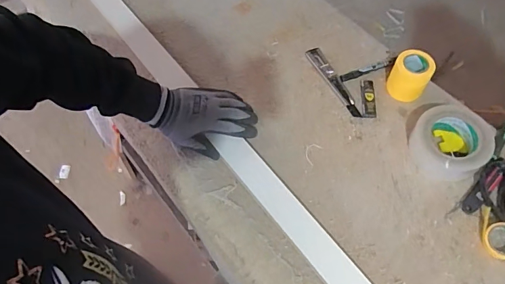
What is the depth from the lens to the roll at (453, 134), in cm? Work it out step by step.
Opposite edges: (408, 142), (494, 142)
Real size parallel to the image plane ≈ 14.3 cm
Size in pixels = 494 - 408 = 86 px
Focal length ≈ 400 px
Distance = focal length × real size / size in pixels = 400 × 14.3 / 86 = 66.5 cm
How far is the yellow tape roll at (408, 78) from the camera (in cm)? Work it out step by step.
Opposite edges: (423, 51), (396, 100)
Real size parallel to the image plane ≈ 10.2 cm
Size in pixels = √((423 - 396)² + (100 - 51)²) = 56 px
Distance = focal length × real size / size in pixels = 400 × 10.2 / 56 = 72.9 cm
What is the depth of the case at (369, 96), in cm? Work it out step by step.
Opposite edges: (367, 80), (370, 118)
Real size parallel to the image plane ≈ 7.1 cm
Size in pixels = √((370 - 367)² + (118 - 80)²) = 38 px
Distance = focal length × real size / size in pixels = 400 × 7.1 / 38 = 74.7 cm
